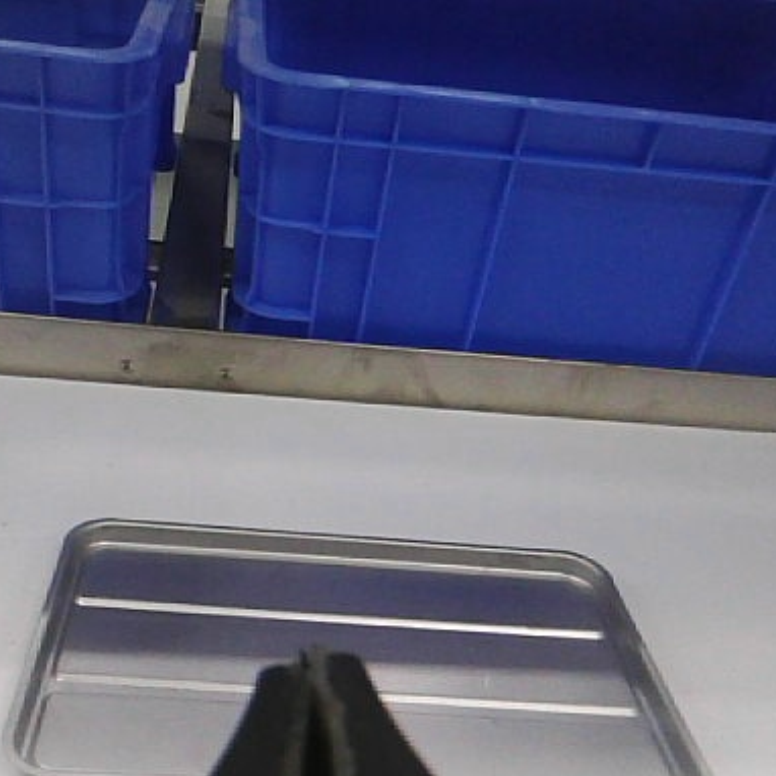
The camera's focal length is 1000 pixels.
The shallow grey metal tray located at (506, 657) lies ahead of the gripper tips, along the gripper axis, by 24.9 cm.
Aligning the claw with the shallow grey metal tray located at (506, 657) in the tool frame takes 8.0 cm right and 14.2 cm down.
